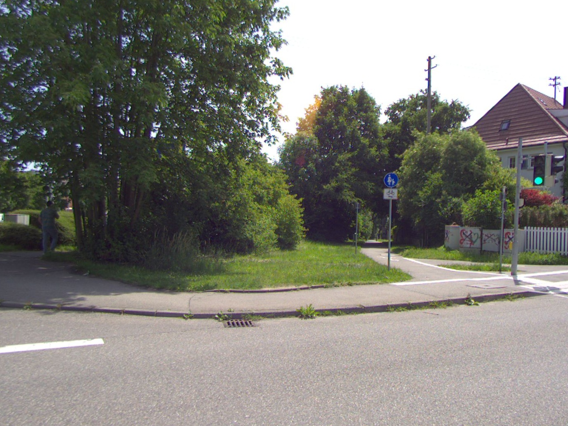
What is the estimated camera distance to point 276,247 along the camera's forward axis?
738 inches

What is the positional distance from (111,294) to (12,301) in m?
1.63

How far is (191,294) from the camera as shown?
8174 mm

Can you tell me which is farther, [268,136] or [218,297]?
[268,136]

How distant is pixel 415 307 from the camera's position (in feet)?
24.9

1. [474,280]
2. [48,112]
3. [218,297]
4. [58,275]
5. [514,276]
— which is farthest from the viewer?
[514,276]

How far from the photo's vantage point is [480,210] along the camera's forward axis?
19.6m

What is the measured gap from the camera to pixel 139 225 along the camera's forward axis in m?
12.5

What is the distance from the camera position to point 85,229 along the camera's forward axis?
1276 centimetres

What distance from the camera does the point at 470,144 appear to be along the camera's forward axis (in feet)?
92.0

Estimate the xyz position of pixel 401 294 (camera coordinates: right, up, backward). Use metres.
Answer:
(2.42, -1.60, -8.30)

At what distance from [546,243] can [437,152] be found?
12145 millimetres

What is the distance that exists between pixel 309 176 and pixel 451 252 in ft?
56.8

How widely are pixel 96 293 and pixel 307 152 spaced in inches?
1171

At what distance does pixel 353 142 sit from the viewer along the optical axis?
37.9m

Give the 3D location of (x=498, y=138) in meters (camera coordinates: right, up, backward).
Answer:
(17.23, 5.79, -32.86)

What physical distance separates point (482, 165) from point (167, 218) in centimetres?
2361

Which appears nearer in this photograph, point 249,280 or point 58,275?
point 249,280

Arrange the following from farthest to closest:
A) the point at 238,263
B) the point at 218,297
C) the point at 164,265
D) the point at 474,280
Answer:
the point at 238,263 → the point at 164,265 → the point at 474,280 → the point at 218,297

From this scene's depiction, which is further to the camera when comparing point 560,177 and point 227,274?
point 560,177

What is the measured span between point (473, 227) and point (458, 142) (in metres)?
9.42

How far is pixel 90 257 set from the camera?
12236 mm

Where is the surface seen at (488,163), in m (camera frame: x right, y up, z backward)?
(13.68, 3.16, -27.30)
